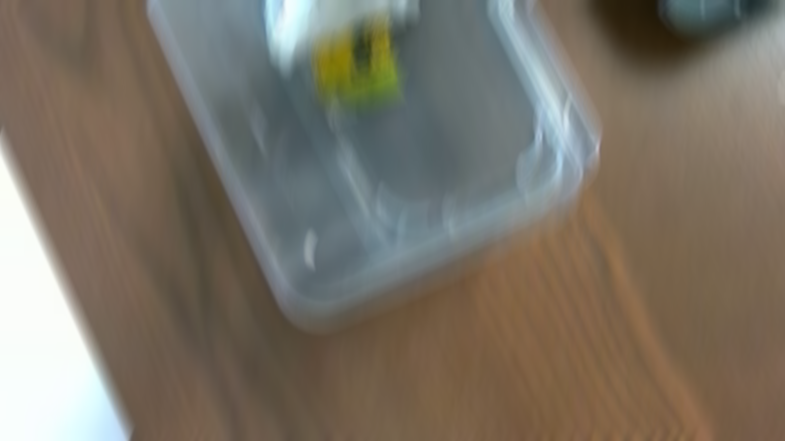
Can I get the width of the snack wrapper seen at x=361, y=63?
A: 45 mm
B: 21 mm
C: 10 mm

A

